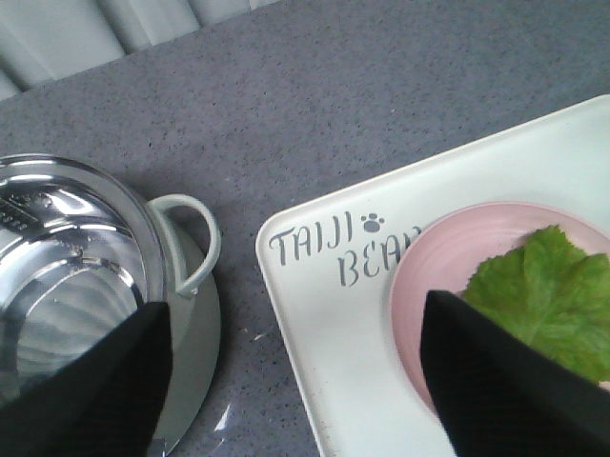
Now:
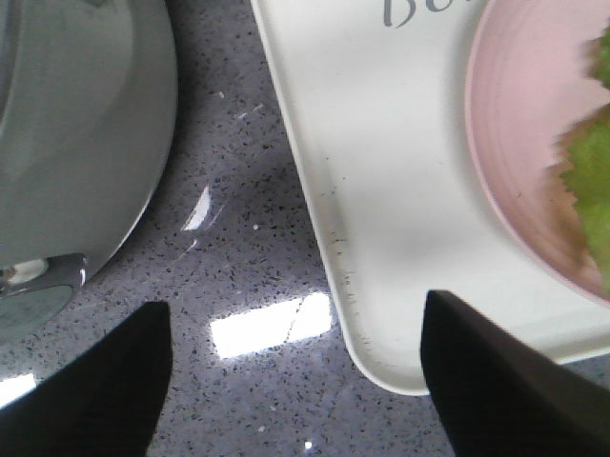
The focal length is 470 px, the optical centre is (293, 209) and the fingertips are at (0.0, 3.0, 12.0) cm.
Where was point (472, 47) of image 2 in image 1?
[390, 290]
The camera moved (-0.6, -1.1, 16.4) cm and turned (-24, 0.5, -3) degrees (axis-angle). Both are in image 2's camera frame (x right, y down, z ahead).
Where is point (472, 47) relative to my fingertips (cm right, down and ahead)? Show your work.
In image 1: (390, 290)
Lens distortion: small
With the camera's turn undone = (390, 290) rotated by (24, -0.5, 3) degrees = (388, 95)
Shift in x = 388 - 472 = -84 px
Pixels from centre = 388 - 293 = 95 px
Depth = (focal length · move right - pixels from centre · move ahead) / shift = (470 · (-0.6) - 95 · 16.4) / (-84) = (-282 - 1558) / (-84) = -1840 / (-84) = 21.9 cm
Right of the camera = (x - centre x) · depth / focal length = (472 - 293) · 21.9 / 470 = 8.3 cm
Down from the camera = (y - centre y) · depth / focal length = (47 - 209) · 21.9 / 470 = -7.5 cm
From the fingertips = (right, down, depth) - fingertips = (8.3, -7.5, 21.9) - (0.0, 3.0, 12.0) = (8.3, -10.5, 9.9) cm
If I closed now, would that point be between the fingertips? no
